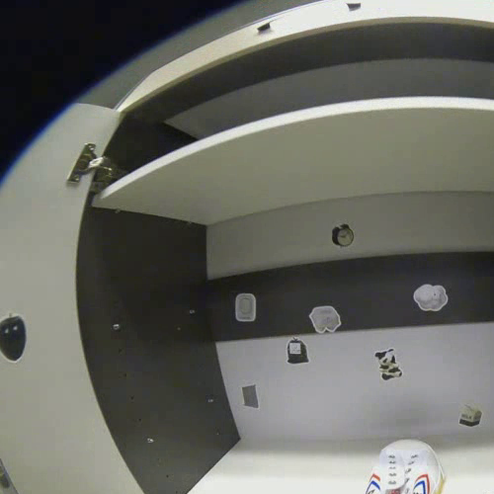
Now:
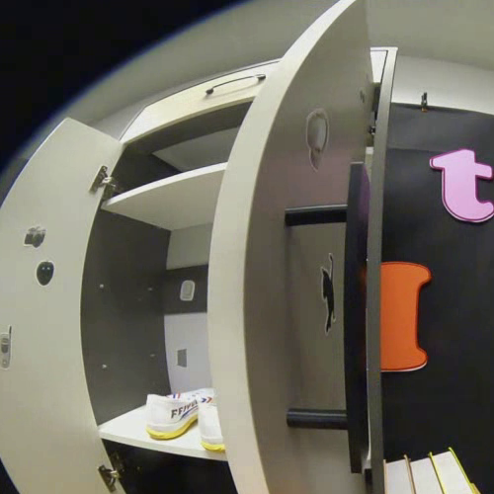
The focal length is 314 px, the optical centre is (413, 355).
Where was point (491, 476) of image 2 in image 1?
out of view
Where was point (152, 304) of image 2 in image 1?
[197, 332]
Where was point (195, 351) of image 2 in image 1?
[267, 387]
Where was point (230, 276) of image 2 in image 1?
moved
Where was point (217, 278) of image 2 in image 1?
moved
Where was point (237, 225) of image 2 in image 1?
moved
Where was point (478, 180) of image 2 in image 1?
out of view
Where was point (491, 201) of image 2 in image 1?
out of view
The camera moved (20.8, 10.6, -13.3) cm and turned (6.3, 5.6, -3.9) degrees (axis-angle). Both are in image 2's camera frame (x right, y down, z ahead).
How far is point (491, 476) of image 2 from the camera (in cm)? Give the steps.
In image 1: out of view, so can't triangulate
Estimated depth ≈ 86.2 cm
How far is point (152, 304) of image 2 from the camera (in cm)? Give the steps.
In image 1: (197, 332)
Lens distortion: too large to triangulate
Estimated depth ≈ 52.2 cm
